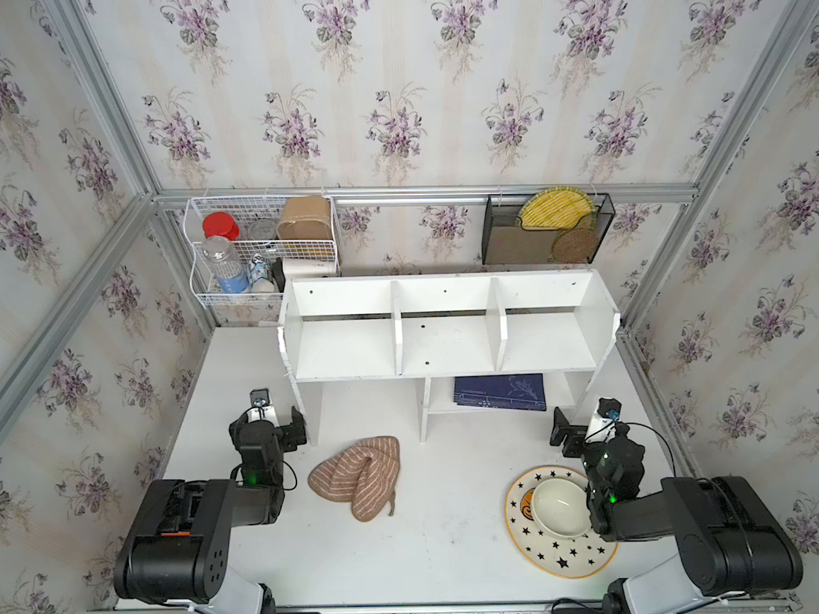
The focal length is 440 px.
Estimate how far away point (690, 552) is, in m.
0.485
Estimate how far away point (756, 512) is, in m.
0.487
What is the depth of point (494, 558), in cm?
83.5
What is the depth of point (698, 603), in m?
0.529
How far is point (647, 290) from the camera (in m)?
1.173
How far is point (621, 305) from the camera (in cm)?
124.8
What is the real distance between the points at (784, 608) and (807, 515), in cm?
17.8
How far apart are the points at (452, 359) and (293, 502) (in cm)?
43.7
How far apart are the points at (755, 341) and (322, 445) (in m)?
0.925
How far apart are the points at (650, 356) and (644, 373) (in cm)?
6.6
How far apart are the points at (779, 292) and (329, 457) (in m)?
0.944
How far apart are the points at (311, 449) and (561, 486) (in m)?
0.534
